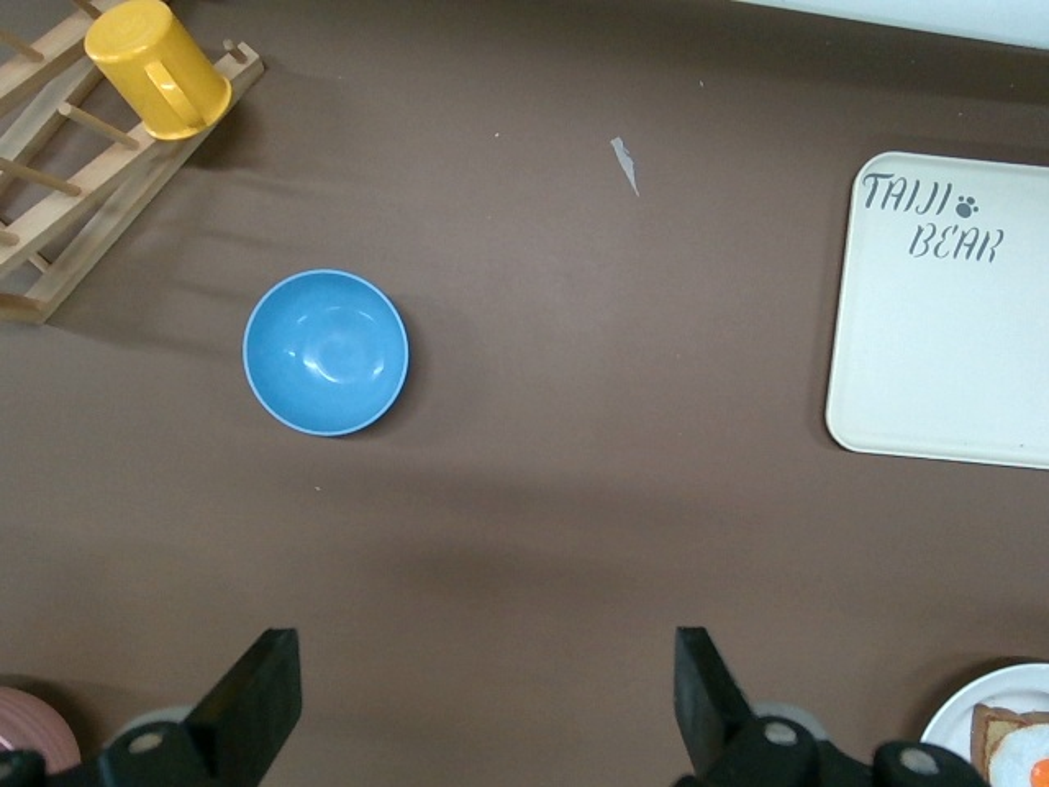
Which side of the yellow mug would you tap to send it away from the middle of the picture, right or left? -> right
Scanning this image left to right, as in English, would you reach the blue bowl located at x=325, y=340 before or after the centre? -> before
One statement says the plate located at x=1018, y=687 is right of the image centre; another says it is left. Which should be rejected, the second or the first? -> the second
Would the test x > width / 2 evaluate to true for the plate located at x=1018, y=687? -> yes
